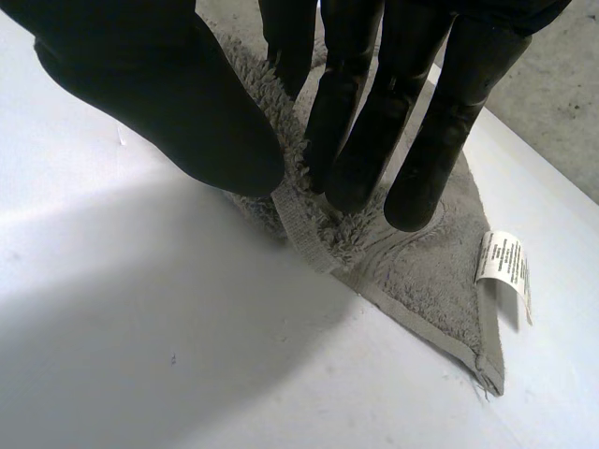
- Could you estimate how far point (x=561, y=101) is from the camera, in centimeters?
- approx. 54.2 cm
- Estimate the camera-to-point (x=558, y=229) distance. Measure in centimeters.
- approx. 35.4 cm
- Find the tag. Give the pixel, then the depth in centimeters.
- (x=504, y=261), 20.2 cm
